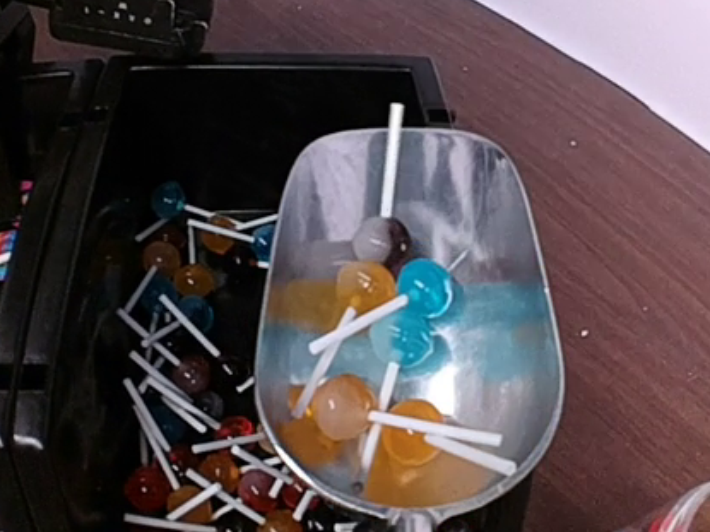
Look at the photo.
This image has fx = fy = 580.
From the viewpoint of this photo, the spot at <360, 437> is 11 cm away.
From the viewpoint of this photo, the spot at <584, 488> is 24 cm away.
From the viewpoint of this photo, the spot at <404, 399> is 12 cm away.
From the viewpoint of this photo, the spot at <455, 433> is 11 cm away.
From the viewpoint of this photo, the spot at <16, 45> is 19 cm away.
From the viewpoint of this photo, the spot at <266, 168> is 25 cm away.
